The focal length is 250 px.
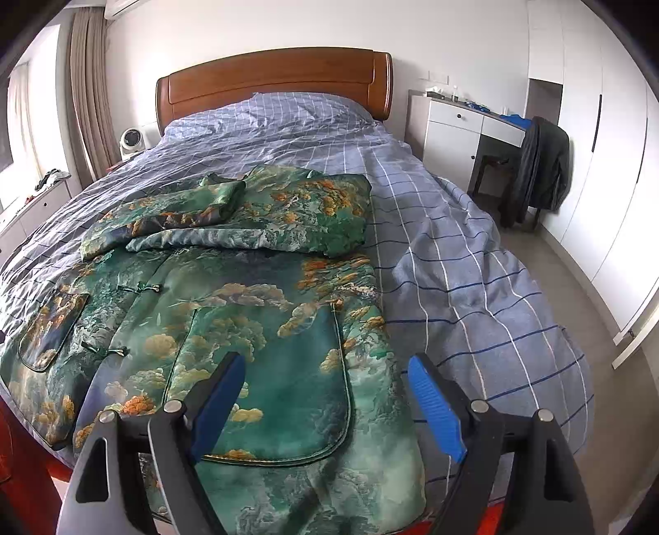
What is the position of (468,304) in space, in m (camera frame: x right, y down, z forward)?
(0.167, 0.023, 0.263)

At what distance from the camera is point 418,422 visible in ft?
0.53

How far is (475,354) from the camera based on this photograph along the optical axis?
20.2cm

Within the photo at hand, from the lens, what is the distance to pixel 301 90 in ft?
4.46

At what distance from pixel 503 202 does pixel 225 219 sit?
1.92 meters

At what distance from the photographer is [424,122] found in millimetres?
1315

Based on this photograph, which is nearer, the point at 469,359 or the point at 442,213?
the point at 469,359

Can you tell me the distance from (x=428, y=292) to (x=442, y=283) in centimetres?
3.0

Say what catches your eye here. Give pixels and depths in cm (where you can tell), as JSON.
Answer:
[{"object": "wooden headboard", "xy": [272, 78], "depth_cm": 129.0}, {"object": "chair", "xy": [540, 168]}, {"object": "jacket", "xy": [267, 329], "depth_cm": 20.9}, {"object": "white desk", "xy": [457, 124], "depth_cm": 122.0}]

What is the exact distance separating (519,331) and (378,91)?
71.85 inches

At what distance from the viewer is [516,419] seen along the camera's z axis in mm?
61

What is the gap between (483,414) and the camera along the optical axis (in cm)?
6.4

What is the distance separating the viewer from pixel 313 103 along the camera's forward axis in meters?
1.22

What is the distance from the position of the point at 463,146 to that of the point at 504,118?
0.68 meters

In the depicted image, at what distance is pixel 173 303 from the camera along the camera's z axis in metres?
0.23

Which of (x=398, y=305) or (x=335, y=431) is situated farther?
(x=398, y=305)

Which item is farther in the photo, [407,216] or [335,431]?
[407,216]

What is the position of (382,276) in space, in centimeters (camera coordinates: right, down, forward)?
(6.8, -1.0, 29.3)
